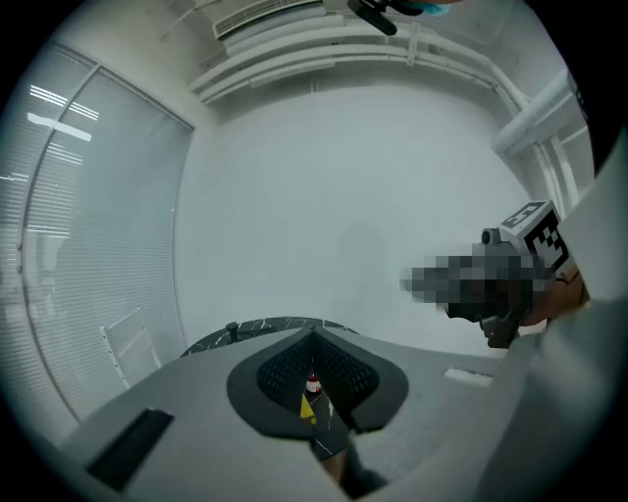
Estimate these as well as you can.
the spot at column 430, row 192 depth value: 801 millimetres
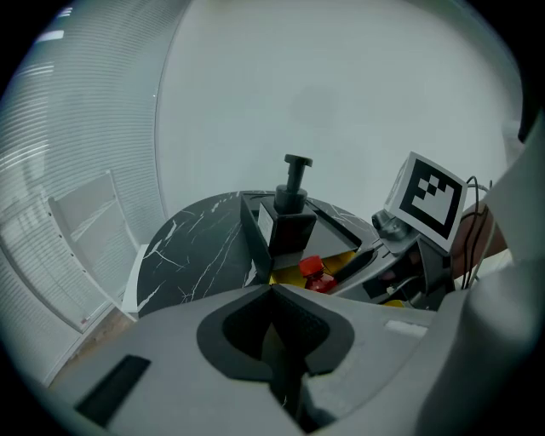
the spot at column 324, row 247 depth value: 226 millimetres
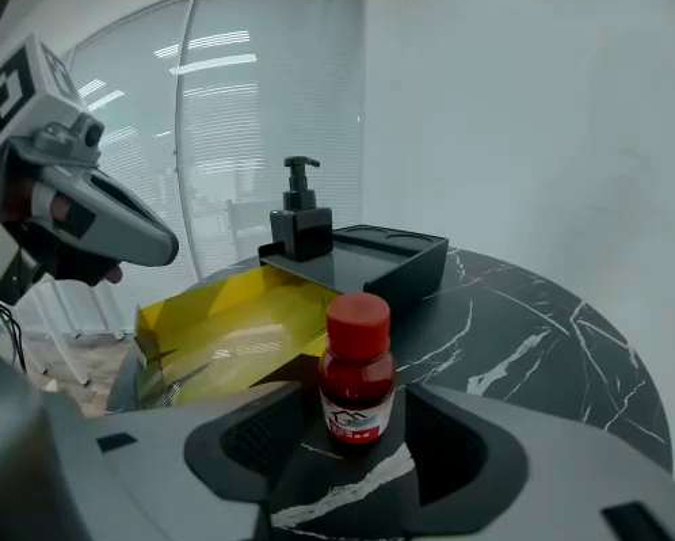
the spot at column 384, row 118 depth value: 967 millimetres
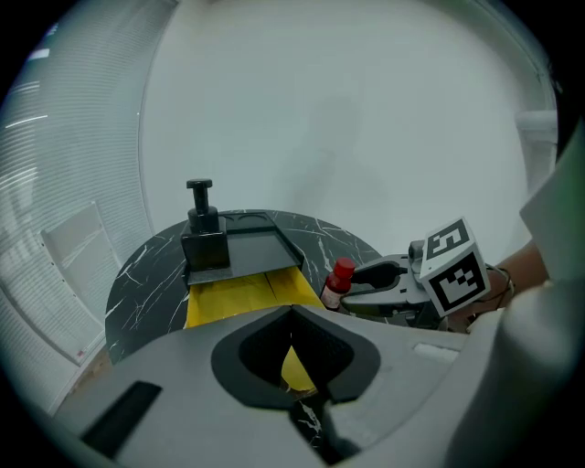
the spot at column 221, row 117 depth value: 590 millimetres
